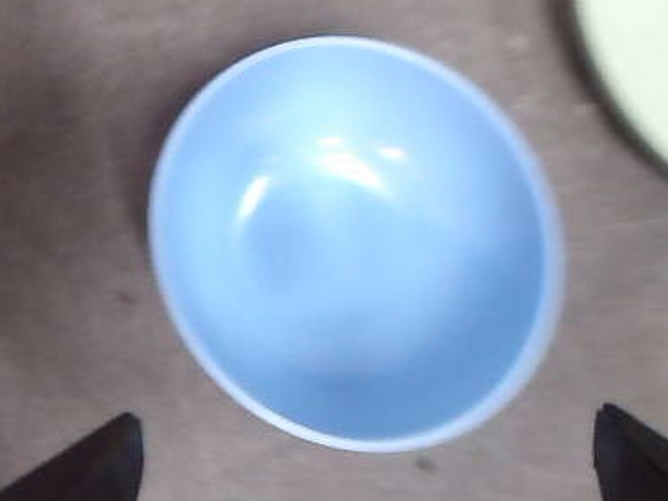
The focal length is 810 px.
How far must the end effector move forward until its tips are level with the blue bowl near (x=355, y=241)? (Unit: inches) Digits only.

7.1

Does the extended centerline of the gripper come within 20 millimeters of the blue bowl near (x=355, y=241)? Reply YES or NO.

NO

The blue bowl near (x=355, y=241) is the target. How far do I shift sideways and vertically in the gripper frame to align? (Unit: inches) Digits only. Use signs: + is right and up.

-0.3, -1.5

